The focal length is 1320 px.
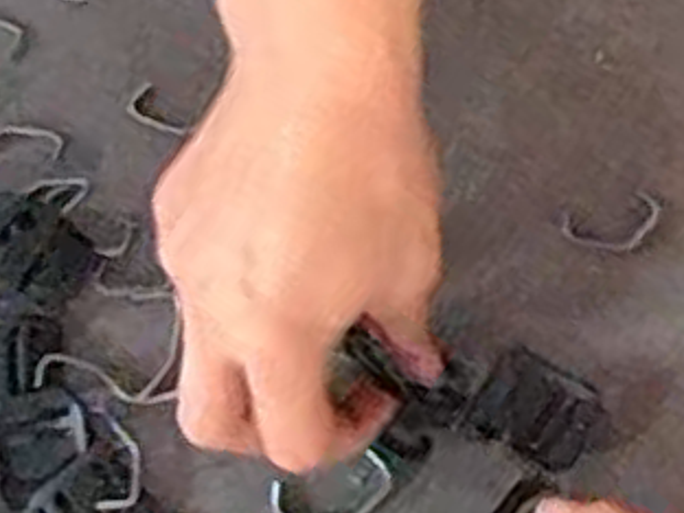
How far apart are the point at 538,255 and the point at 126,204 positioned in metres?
0.134

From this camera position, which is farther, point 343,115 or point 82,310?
point 82,310

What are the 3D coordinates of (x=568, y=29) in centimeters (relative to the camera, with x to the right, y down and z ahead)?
(7.7, -7.7, 44.7)

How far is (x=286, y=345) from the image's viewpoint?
335 mm

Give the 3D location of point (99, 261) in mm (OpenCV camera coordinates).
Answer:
(-78, 2, 426)

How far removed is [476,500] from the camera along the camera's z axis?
39.9cm

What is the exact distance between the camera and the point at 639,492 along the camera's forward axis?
397 mm

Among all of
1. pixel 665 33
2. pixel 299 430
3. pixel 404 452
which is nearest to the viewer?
pixel 299 430

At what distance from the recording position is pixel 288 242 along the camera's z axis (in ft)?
1.070

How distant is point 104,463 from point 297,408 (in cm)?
8.6

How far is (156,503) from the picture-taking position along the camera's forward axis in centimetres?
40.2

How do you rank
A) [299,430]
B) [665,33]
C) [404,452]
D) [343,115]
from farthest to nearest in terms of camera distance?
[665,33] → [404,452] → [299,430] → [343,115]

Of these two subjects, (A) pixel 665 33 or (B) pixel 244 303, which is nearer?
(B) pixel 244 303

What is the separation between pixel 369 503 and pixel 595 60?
0.166 metres

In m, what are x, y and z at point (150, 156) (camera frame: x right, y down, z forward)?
(-0.063, -0.033, 0.435)

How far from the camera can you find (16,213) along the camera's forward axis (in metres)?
0.432

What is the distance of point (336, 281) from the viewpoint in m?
0.330

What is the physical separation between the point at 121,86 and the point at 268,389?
0.146 meters

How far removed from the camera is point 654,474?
0.399 m

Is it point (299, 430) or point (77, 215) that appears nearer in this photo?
point (299, 430)

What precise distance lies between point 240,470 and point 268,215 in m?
0.108

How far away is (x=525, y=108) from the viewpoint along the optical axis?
1.443ft
